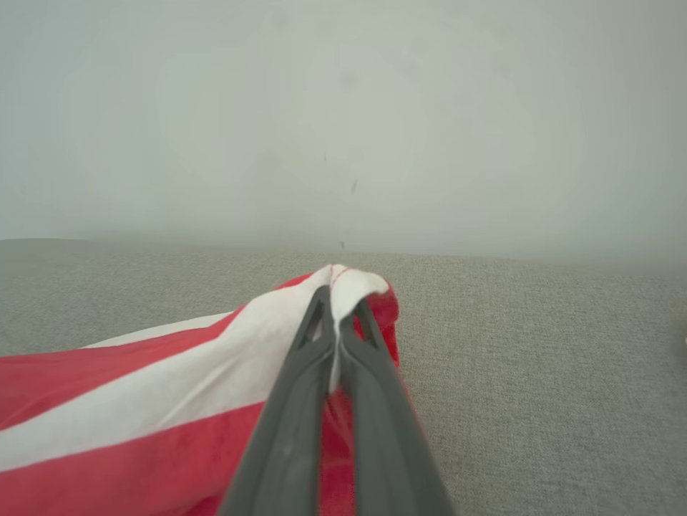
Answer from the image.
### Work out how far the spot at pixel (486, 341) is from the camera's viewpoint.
About 0.213 m.

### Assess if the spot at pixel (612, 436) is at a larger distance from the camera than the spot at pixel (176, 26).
No.

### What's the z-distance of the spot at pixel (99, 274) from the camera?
About 0.344 m.

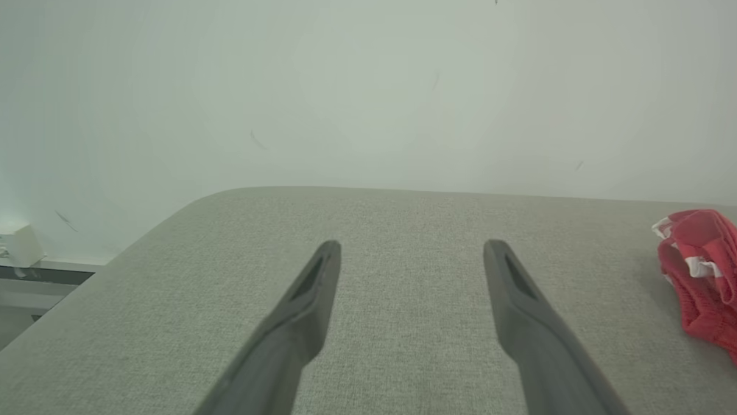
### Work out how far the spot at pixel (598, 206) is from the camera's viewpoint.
About 0.425 m.

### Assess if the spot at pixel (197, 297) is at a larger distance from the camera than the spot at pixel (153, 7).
No.

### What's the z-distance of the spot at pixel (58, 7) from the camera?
About 0.648 m.

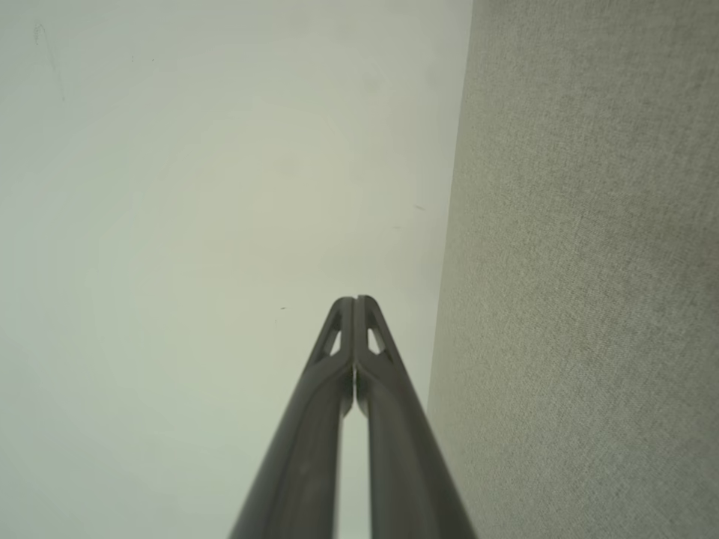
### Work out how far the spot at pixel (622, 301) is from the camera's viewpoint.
About 0.162 m.

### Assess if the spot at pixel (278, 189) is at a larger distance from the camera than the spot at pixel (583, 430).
Yes.

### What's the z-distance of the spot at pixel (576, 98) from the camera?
About 0.196 m.

